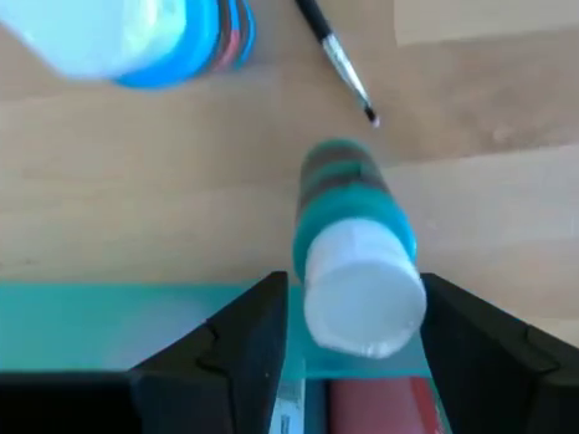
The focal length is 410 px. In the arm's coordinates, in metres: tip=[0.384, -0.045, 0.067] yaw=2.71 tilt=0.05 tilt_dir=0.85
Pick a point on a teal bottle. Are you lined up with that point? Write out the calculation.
Teal bottle: pixel (351, 254)
Spot straight below the gripper: (357, 289)
Error right in the image: about -0.003 m
Error up in the image: about 0.019 m
Image right, in the arm's axes = (cos(yaw), sin(yaw)) = (cos(2.71), sin(2.71)) = (-0.908, 0.418)
Image up, in the arm's axes = (-sin(yaw), cos(yaw)) = (-0.418, -0.908)
Move = error right * image right + error up * image up = -0.003 * (-0.908, 0.418) + 0.019 * (-0.418, -0.908) = (-0.005, -0.019) m
Goal = tip + move = (0.384, -0.045) + (-0.005, -0.019) = (0.379, -0.064) m
Length of the move = sqrt((-0.005)^2 + (-0.019)^2) = 0.01965 m
Lined up (within 0.02 m)? 0.01965 < 0.02, so yes
